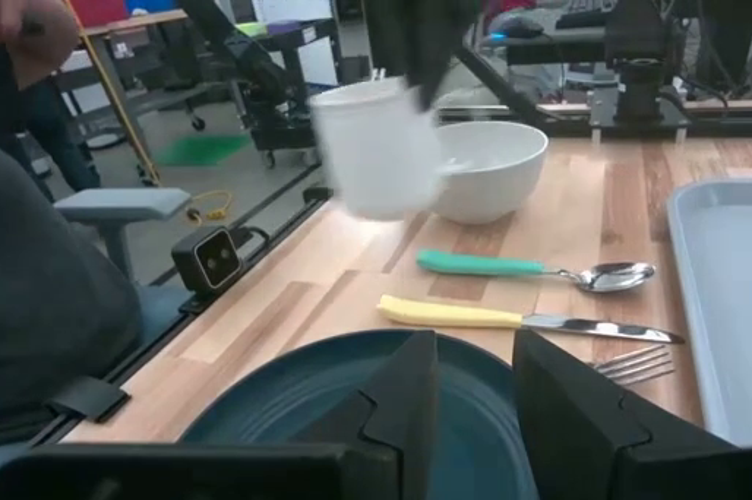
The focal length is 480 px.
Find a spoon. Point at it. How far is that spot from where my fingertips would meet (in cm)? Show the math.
Where the fingertips would meet: at (473, 345), depth ≈ 10.9 cm
Spoon: at (610, 277), depth ≈ 37.0 cm
Ahead = object depth − fingertip depth = 37.0 − 10.9 = 26.1 cm
Right of the fingertips ≈ 13.3 cm
Down from the fingertips ≈ -0.9 cm
Distance = √(ahead² + right² + down²) = √(26.1² + 13.3² + (-0.9)²) = 29.3 cm
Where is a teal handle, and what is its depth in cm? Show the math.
Pixel: (442, 262)
Opposite edges: (417, 259), (543, 273)
Apparent size = √((543 − 417)² + (273 − 259)²) = 127 px
True size ≈ 11.1 cm
Distance = focal length × true size / apparent size = 480 × 11.1 / 127 = 42.0 cm
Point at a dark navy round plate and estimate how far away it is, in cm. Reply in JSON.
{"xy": [480, 494], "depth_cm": 23.1}
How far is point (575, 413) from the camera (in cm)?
7.0
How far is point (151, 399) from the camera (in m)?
0.330
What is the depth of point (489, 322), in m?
0.351
